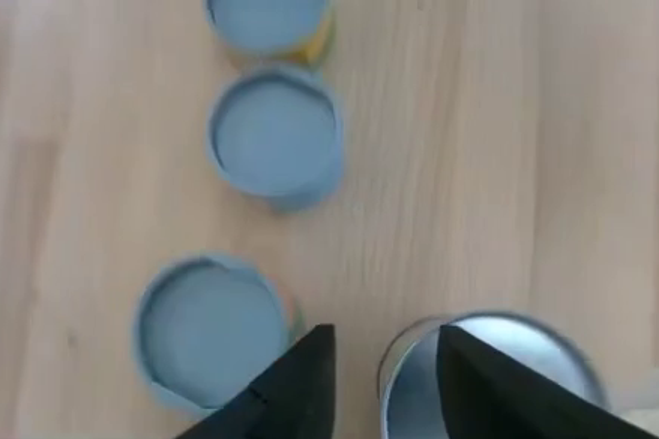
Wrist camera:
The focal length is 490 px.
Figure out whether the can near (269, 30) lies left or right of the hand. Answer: Left, as far as I can tell.
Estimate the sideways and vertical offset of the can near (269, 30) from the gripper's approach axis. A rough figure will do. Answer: It's 5 cm to the left and 8 cm up.
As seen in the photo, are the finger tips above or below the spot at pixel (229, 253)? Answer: The finger tips appear below the spot at pixel (229, 253) in the photo.
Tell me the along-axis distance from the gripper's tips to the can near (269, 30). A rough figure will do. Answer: It's 17 cm.
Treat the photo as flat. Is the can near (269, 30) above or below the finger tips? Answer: In the photo, the can near (269, 30) is above the finger tips.
